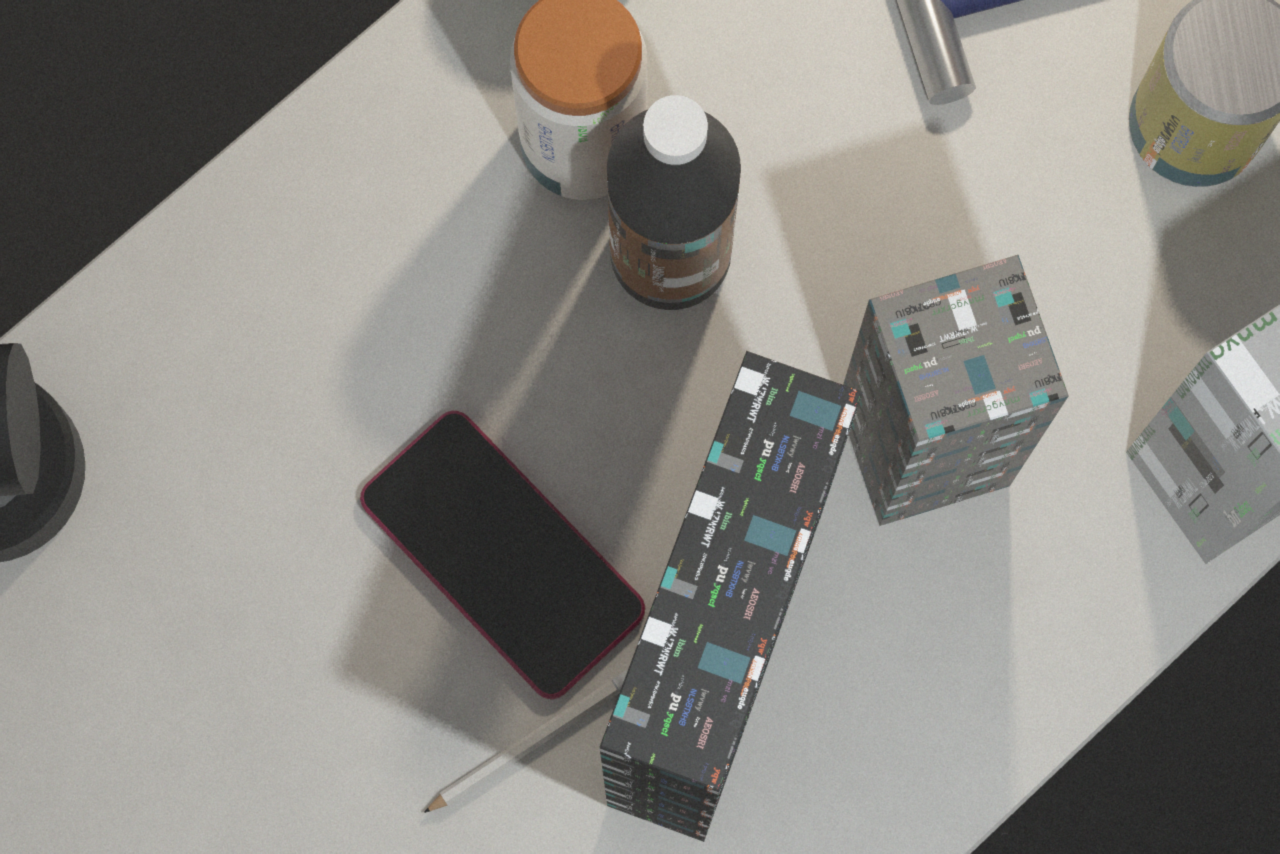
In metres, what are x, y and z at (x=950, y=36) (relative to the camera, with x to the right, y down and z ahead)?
(0.169, -0.213, 1.470)

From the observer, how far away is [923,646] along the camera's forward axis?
1.42 meters

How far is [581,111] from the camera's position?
1339 millimetres

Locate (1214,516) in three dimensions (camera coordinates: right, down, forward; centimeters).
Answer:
(29.1, 4.5, 136.7)

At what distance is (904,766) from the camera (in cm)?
140.5

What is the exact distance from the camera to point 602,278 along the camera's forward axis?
146.5 cm

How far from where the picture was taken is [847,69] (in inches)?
58.72

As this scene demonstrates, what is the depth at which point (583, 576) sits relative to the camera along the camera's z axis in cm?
141.9

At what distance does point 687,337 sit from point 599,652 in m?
0.18

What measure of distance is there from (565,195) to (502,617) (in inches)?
9.18

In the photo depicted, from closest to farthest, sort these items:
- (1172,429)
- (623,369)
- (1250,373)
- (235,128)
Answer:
(1250,373) < (1172,429) < (623,369) < (235,128)

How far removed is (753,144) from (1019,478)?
234 mm

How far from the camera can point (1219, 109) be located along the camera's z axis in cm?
137.0

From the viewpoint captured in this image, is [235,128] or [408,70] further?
[235,128]

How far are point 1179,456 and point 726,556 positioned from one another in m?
0.32

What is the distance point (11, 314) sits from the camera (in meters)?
2.36

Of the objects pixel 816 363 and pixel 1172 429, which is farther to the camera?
pixel 816 363

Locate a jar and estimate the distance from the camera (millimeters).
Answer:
(576, 90), 1334 millimeters
